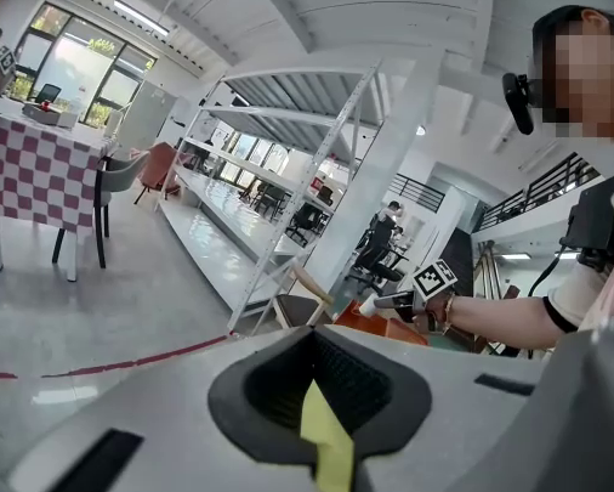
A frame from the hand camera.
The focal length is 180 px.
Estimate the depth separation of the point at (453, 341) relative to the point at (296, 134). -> Around 94 centimeters deeper.
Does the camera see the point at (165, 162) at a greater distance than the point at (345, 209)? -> Yes.
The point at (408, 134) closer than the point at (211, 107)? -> Yes.
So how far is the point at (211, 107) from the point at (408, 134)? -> Roughly 205 centimeters.
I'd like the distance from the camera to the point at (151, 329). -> The point at (151, 329) sits about 82 centimeters away.
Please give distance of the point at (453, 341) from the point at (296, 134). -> I'd say 373 centimeters.
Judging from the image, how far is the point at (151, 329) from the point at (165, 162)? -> 210 centimeters or so.
